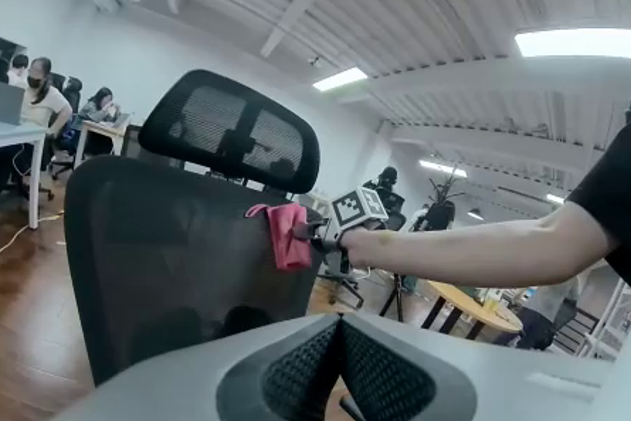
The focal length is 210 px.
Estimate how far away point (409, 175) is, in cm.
475.6
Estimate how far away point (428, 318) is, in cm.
182.6
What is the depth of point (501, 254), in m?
0.24
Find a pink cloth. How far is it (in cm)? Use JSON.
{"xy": [291, 253], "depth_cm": 42.1}
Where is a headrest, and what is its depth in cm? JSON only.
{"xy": [211, 121], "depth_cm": 31.2}
